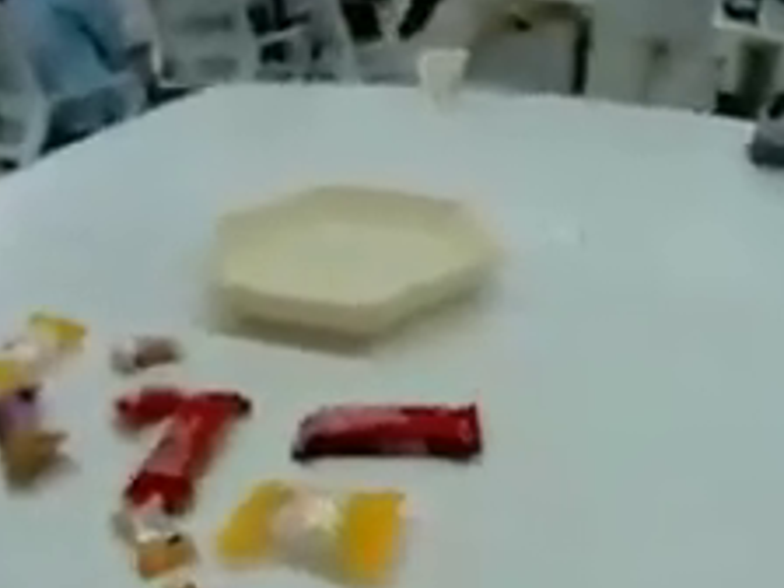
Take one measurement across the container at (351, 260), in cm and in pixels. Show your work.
Real size ≈ 20.2 cm
Edge pixels: (208, 266), (495, 266)
Apparent size = 495 - 208 = 287 px
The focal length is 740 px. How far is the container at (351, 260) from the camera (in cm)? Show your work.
Distance = focal length * real size / apparent size = 740 * 20.2 / 287 = 52.1 cm
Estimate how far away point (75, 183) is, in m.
0.78
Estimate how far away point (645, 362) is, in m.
0.44
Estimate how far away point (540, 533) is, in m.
0.32
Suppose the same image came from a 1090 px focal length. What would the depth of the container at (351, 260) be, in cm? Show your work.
Distance = focal length * real size / apparent size = 1090 * 20.2 / 287 = 76.7 cm
